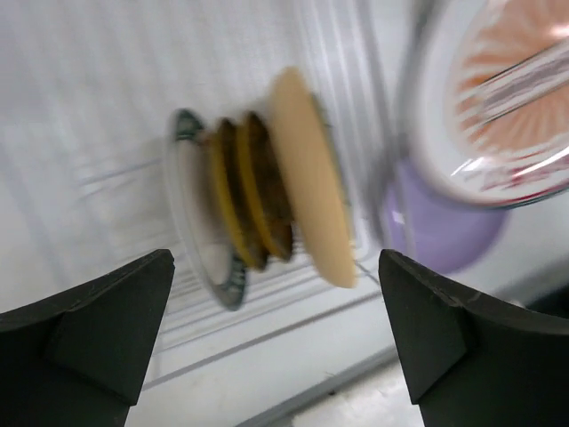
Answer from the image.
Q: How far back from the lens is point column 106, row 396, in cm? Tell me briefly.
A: Looking through the camera, point column 106, row 396 is about 9.7 centimetres away.
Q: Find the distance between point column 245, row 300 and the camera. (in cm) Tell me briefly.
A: The camera sees point column 245, row 300 at a depth of 43.9 centimetres.
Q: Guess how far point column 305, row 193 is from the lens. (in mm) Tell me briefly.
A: In camera coordinates, point column 305, row 193 has a depth of 236 millimetres.
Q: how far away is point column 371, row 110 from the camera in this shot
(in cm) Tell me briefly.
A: The distance from the camera to point column 371, row 110 is 42.4 centimetres.
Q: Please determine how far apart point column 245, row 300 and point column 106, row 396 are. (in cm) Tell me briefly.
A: Measured point to point, point column 245, row 300 and point column 106, row 396 are 34.5 centimetres apart.
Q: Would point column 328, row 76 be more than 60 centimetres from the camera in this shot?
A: no
